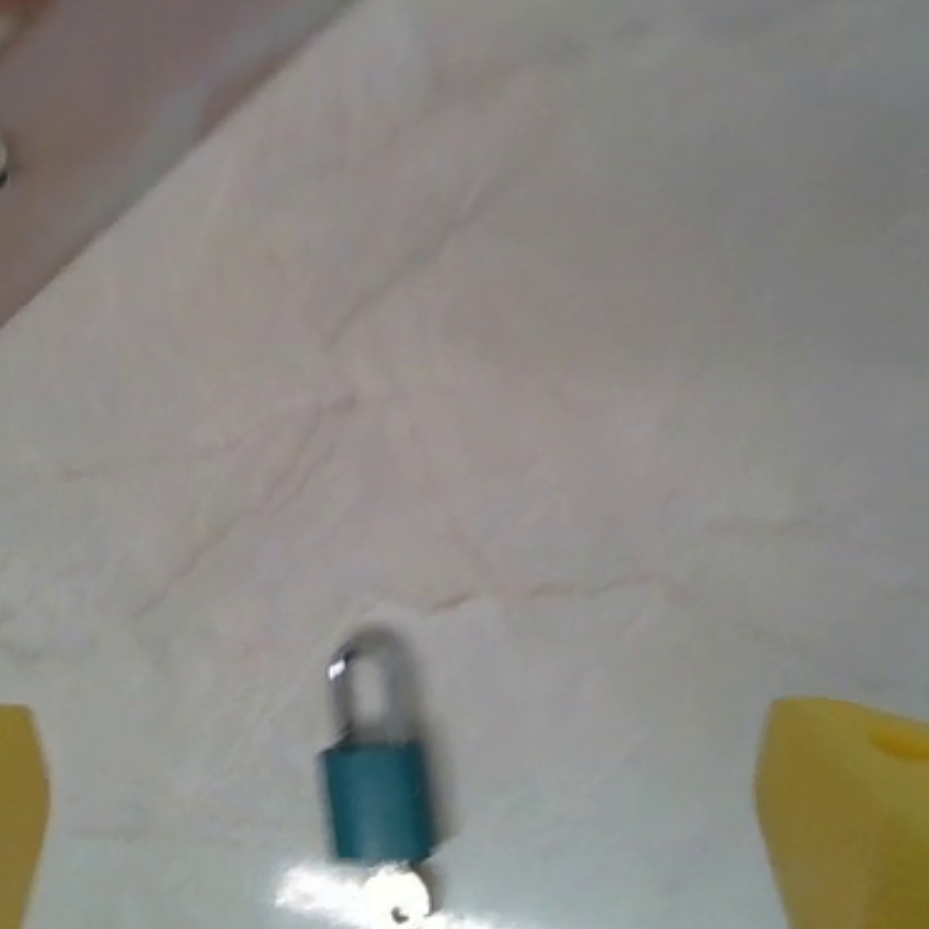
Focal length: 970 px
Prompt: How far do the fingertips need to slide left or right to match up with the small grey key at (402, 908) (mm)?
Response: Right by 3 millimeters

Prompt: From this vantage point, how far off is the small grey key at (402, 908) (mm)?
Response: About 215 millimeters

Prompt: As the gripper's camera sees it, which way, up or down, to aim at the small grey key at (402, 908)?
Response: Down

